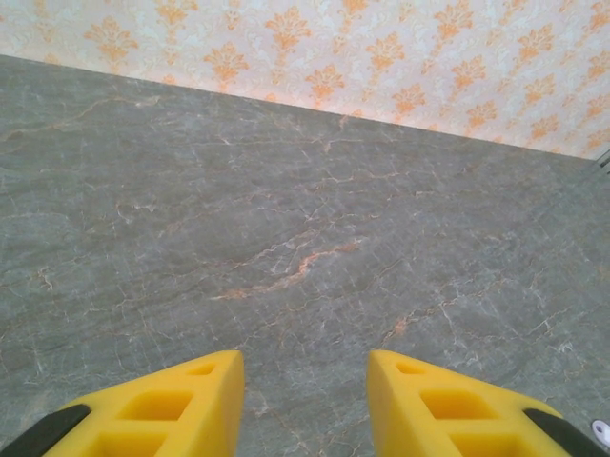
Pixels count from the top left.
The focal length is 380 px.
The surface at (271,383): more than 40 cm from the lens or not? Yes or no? No
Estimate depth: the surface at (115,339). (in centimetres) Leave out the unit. 29.1
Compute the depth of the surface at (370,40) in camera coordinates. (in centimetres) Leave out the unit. 50.6
